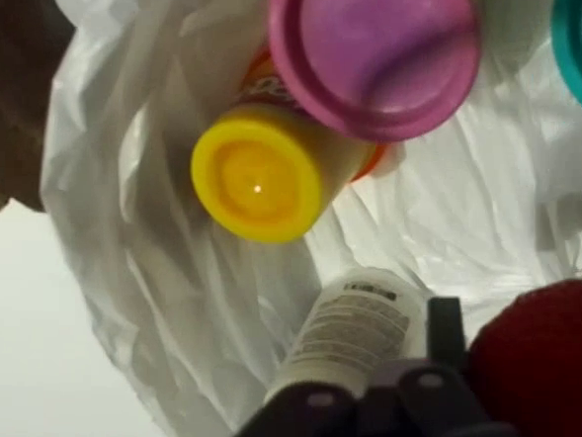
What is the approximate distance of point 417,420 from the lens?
0.110 meters

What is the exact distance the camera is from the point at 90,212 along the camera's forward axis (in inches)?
7.69

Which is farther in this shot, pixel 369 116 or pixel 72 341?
pixel 72 341

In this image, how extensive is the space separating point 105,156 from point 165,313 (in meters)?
0.054

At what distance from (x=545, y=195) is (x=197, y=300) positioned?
11.5 centimetres

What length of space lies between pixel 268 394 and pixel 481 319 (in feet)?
0.265

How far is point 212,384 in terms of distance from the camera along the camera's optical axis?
0.806 feet

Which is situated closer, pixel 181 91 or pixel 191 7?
pixel 191 7

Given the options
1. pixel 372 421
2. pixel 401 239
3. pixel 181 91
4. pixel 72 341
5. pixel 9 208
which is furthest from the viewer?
pixel 72 341

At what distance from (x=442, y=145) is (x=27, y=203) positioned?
0.439 feet

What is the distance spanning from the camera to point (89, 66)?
166 mm

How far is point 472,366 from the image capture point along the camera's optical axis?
0.144m

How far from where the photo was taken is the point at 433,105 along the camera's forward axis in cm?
17.3

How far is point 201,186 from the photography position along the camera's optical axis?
210 mm

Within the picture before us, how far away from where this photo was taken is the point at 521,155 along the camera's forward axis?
0.221 metres

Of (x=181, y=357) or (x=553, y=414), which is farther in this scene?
(x=181, y=357)

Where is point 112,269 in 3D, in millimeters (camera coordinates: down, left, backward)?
(14, 46, -204)

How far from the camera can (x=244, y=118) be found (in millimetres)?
196

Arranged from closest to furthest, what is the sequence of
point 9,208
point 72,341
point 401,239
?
point 401,239, point 9,208, point 72,341

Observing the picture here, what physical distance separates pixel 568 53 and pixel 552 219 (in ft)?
0.286

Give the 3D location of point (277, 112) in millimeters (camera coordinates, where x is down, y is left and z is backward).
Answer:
(-28, 3, -198)

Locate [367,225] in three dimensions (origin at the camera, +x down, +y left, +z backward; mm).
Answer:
(3, -28, -262)

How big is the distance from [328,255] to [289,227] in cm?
7.1
